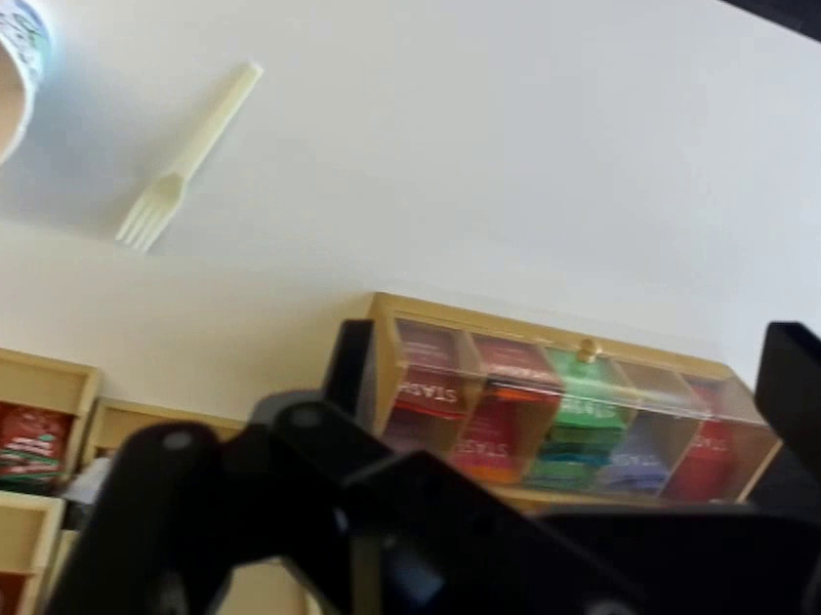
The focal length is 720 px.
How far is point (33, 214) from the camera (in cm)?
47.9
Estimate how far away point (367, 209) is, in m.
0.524
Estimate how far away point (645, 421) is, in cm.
57.4
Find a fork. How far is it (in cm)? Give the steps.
Pixel: (193, 151)
Opposite edges: (128, 245), (258, 65)
Size in the image = √((258 - 128)² + (245 - 65)²) = 222 px
Physical size ≈ 15.4 cm
Distance = focal length · physical size / size in the image = 720 · 15.4 / 222 = 49.9 cm
